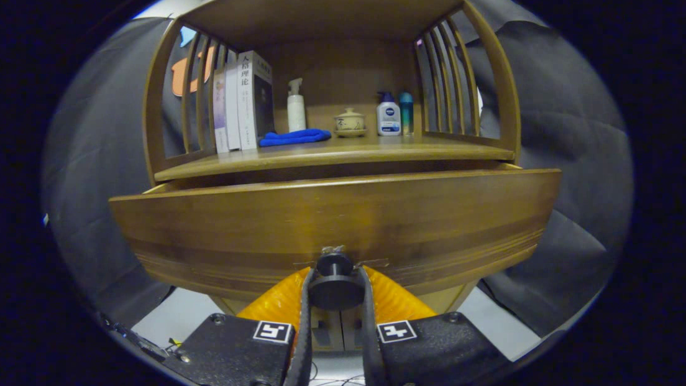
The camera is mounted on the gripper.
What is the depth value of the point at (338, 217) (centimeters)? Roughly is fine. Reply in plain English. The point at (338, 217) sits 15 centimeters from the camera.
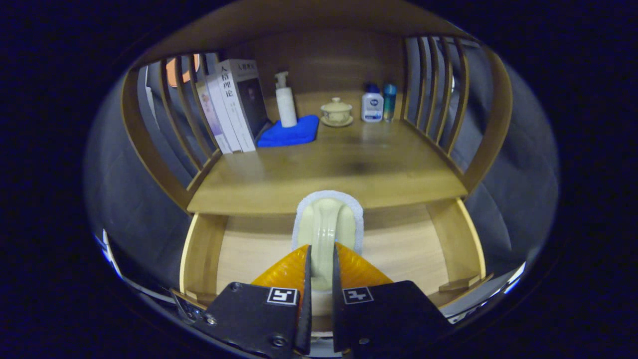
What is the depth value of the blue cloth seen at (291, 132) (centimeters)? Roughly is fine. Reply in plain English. The blue cloth seen at (291, 132) sits 36 centimeters from the camera.
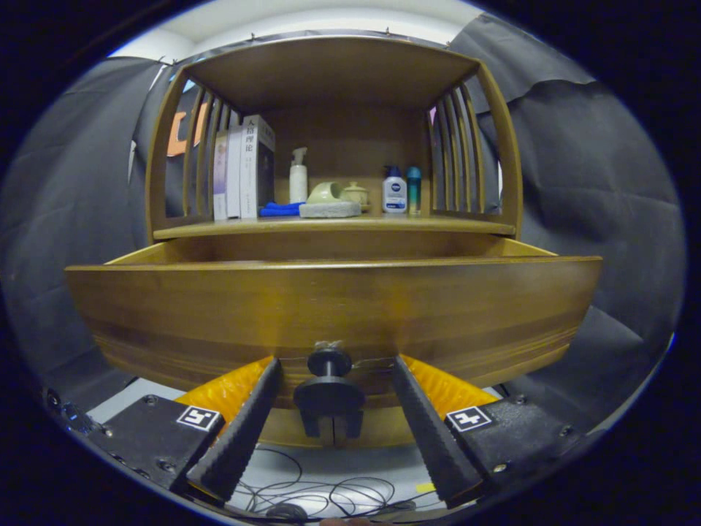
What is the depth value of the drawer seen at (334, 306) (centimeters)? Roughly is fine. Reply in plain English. The drawer seen at (334, 306) sits 13 centimeters from the camera.
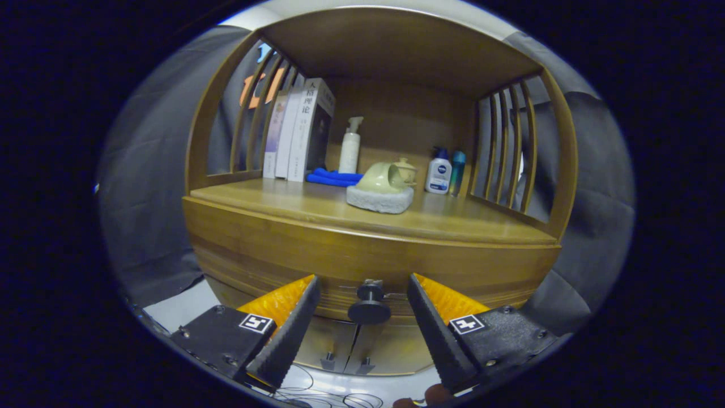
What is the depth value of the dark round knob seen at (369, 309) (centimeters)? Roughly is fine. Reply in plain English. The dark round knob seen at (369, 309) sits 11 centimeters from the camera.
